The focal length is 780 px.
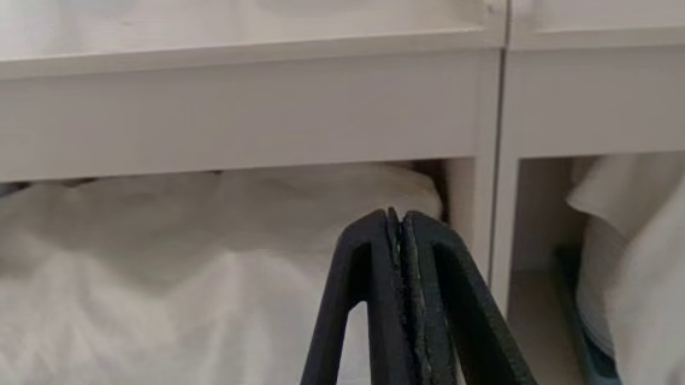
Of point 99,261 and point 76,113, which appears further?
point 99,261

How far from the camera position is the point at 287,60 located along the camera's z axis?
1.858ft

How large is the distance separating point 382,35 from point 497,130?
12.0 centimetres

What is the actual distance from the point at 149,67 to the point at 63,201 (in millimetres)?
402

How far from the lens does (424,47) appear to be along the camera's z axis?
560mm

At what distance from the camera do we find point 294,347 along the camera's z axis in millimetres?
809

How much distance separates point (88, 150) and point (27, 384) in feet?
1.254

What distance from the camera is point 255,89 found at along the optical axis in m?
0.579

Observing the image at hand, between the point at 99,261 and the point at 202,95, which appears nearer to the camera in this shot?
the point at 202,95

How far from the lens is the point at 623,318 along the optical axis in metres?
0.803

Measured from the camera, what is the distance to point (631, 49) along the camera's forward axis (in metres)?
0.561

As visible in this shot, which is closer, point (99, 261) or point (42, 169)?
point (42, 169)

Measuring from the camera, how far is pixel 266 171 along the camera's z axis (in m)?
0.920

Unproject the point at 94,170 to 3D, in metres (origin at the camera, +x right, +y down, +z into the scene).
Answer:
(-0.196, -0.017, 0.622)

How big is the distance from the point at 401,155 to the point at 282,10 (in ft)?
0.467

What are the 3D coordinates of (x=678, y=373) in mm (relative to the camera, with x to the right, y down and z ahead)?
(363, 196, 828)

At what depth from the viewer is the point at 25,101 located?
23.09 inches

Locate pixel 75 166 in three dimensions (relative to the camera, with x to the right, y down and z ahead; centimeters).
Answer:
(-21.0, -2.0, 61.8)

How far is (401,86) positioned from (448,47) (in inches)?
1.71

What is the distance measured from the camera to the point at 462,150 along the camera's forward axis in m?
0.613

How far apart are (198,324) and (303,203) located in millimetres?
179
